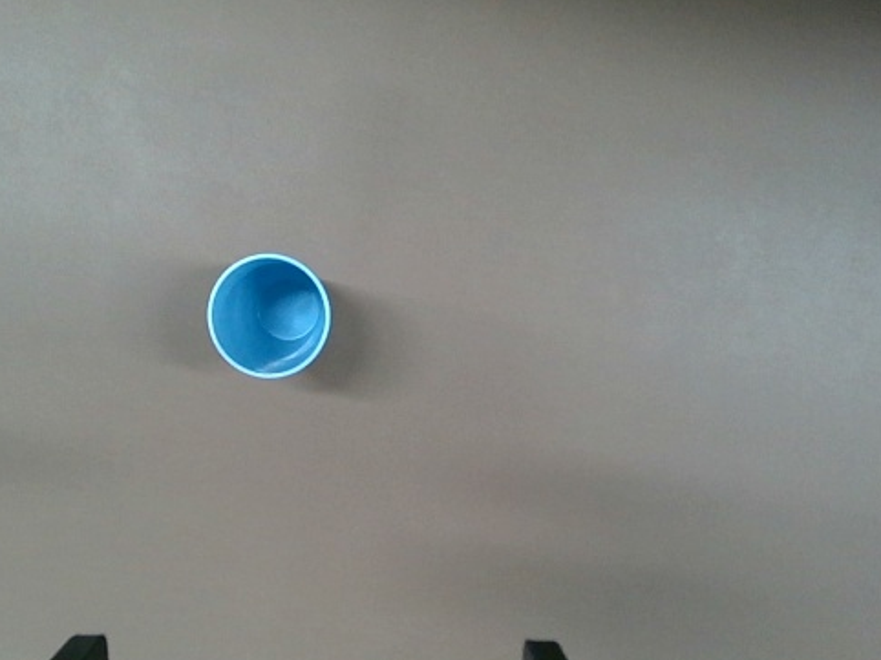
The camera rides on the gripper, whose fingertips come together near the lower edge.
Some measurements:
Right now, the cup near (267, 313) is 42 cm from the gripper tips.
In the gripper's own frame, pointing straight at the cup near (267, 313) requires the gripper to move up.
